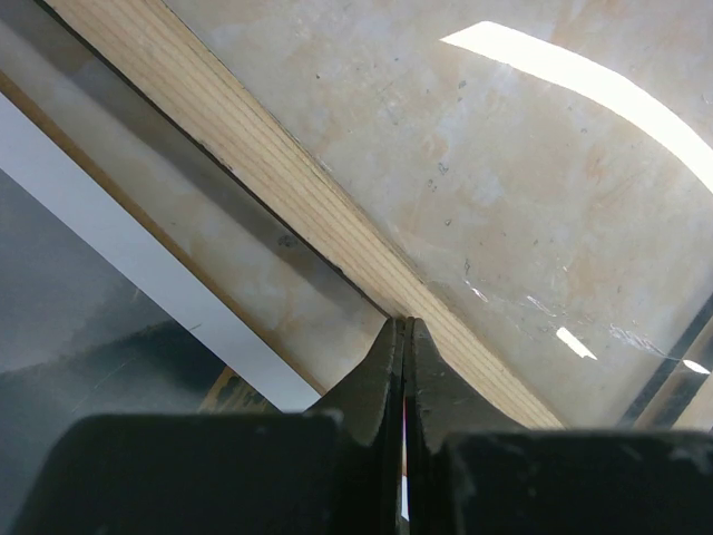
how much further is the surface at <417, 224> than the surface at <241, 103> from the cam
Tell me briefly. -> Close to 1.5 inches.
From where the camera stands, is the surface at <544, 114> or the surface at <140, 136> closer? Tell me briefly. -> Going with the surface at <140, 136>.
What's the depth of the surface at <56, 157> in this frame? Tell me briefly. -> Approximately 4.7 inches.
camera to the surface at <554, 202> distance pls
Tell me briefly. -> It's roughly 7.4 inches from the lens.
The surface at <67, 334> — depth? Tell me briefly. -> Roughly 5.1 inches.
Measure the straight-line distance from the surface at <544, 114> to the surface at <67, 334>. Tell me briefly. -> The distance is about 6.6 inches.
